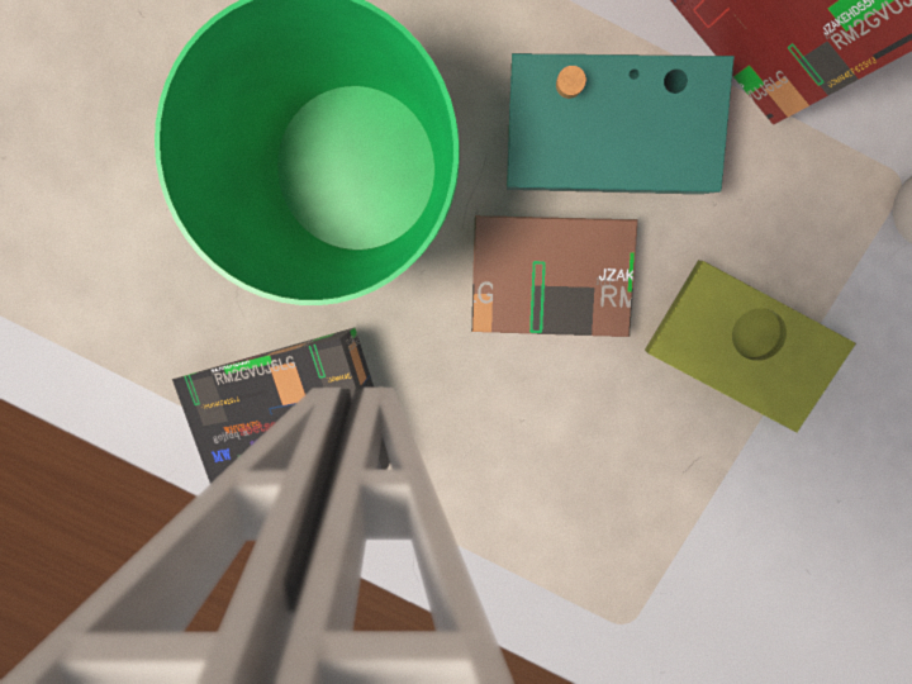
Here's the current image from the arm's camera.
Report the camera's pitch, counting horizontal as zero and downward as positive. 79°
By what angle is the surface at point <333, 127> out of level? 0°
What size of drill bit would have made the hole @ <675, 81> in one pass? 0.4 in
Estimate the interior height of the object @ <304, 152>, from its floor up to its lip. 3.5 in
